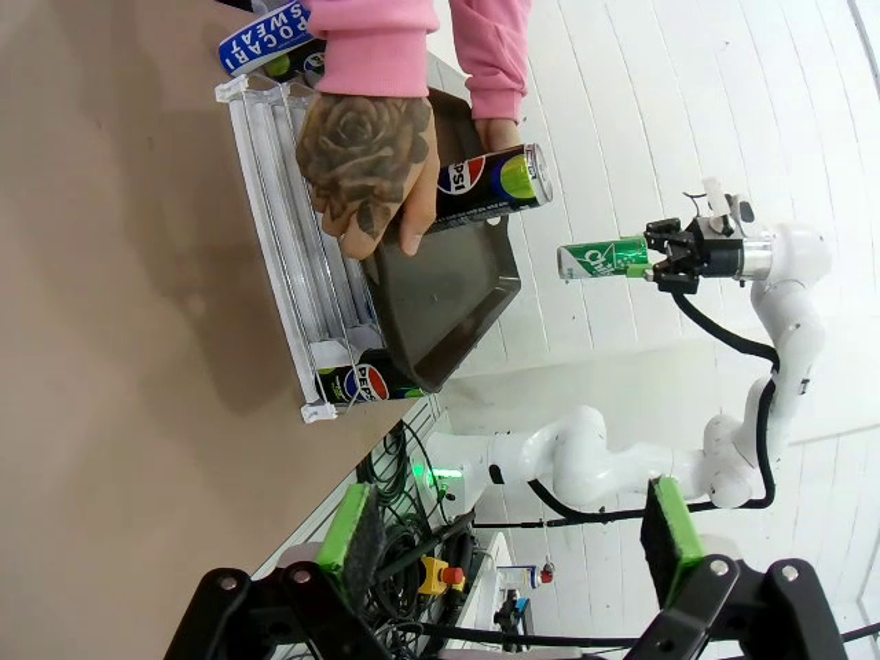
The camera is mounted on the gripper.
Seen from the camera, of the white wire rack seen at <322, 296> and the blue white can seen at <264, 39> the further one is the white wire rack.
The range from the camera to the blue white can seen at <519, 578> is 46.6 inches.
